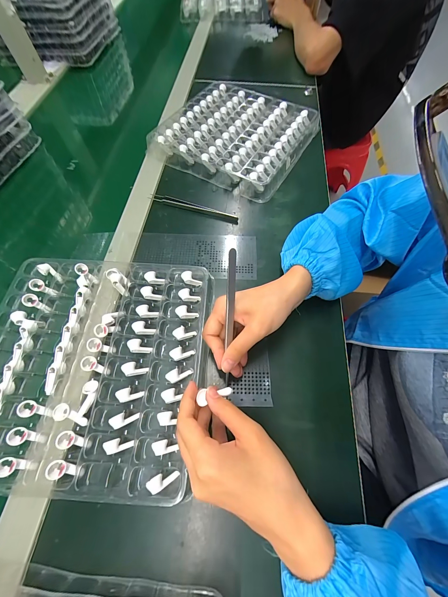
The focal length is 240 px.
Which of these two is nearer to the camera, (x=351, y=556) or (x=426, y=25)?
(x=351, y=556)

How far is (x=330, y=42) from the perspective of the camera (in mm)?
537

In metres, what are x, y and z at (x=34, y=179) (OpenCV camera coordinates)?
(-0.393, -0.248, 0.509)

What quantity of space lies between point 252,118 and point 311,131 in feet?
0.39

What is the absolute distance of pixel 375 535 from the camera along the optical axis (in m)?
0.19

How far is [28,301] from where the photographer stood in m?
0.31

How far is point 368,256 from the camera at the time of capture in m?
0.37

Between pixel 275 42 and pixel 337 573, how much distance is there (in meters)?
1.02

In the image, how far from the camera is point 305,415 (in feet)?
0.88

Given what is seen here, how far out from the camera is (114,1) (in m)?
1.44

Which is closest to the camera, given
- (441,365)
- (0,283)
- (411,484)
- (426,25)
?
(441,365)

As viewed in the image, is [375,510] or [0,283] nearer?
[375,510]

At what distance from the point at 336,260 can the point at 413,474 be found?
31.5 cm

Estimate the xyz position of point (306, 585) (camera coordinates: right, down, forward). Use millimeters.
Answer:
(55, 191, 163)

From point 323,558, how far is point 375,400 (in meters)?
0.29

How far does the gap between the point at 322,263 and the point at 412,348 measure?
155 millimetres

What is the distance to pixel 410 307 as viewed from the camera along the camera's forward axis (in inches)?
11.49

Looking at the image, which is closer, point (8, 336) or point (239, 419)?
point (239, 419)

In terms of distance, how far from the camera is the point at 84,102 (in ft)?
2.38

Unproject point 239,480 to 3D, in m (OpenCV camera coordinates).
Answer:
(0.011, 0.129, 0.173)

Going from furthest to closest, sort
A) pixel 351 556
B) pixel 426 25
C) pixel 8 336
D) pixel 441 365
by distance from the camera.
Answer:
1. pixel 426 25
2. pixel 8 336
3. pixel 441 365
4. pixel 351 556

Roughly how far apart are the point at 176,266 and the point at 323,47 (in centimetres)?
61.7

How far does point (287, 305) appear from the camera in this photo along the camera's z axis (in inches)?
9.80
